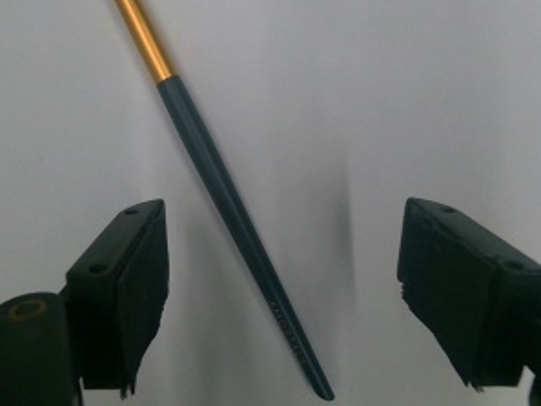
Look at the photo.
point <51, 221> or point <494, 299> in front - point <494, 299>
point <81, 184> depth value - 4.6 inches
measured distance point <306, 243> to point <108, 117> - 2.8 inches
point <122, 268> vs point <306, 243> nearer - point <122, 268>
